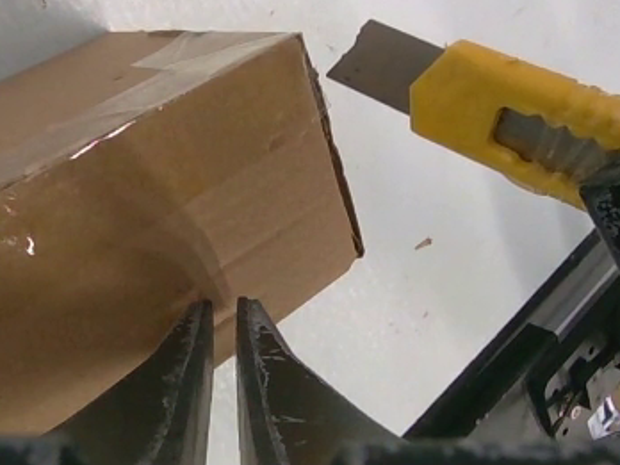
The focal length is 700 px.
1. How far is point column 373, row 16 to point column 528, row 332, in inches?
9.5
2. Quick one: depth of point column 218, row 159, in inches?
5.7
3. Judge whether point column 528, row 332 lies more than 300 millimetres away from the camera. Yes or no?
yes
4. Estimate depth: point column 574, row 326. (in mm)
464
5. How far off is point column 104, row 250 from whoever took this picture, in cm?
13.2
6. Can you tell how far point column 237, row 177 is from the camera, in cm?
14.8
